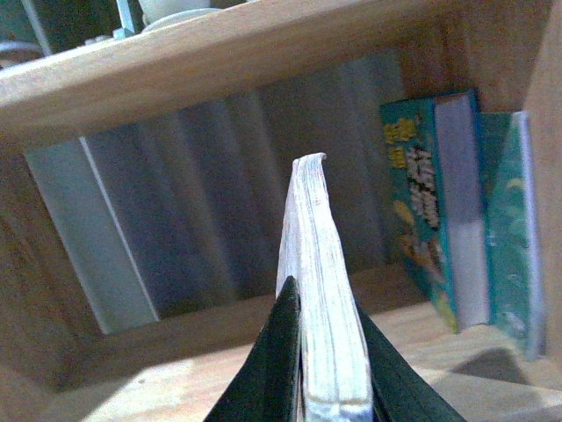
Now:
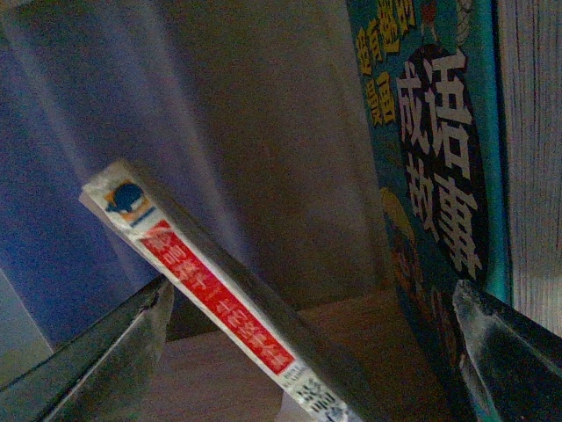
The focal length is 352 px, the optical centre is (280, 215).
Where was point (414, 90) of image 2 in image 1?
[414, 158]
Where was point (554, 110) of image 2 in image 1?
[456, 171]
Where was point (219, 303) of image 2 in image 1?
moved
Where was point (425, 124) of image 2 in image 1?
[418, 172]
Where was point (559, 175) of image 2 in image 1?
[459, 190]
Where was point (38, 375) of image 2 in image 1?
on the gripper
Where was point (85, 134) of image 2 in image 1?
[202, 166]
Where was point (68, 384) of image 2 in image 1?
on the gripper
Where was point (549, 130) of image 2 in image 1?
[455, 176]
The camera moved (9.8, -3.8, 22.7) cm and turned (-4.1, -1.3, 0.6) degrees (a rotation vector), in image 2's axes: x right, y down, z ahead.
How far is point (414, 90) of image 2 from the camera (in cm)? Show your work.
Same point in image 1: (414, 158)
Lens distortion: small
Without the rotation = (414, 158) rotated by (4.1, 1.3, -0.6) degrees = (425, 130)
Disparity in y = 130 − 90 = 40 px
Pixels from centre = 130 − 215 = -85 px
Depth = (focal length × move down − pixels from centre × move ahead) ÷ disparity = (352 × (-3.8) − (-85) × 22.7) ÷ 40 = (-1337.6 − (-1929.5)) ÷ 40 = 591.9 ÷ 40 = 14.8 cm
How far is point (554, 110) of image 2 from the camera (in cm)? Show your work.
Same point in image 1: (456, 171)
Lens distortion: small
Without the rotation = (456, 171) rotated by (4.1, 1.3, -0.6) degrees = (468, 143)
Disparity in x = 468 − 554 = -86 px
Pixels from centre = 468 − 280 = 188 px
Depth = (focal length × move right − pixels from centre × move ahead) ÷ disparity = (352 × 9.8 − 188 × 22.7) ÷ (-86) = (3449.6 − 4267.6) ÷ (-86) = -818 ÷ (-86) = 9.5 cm
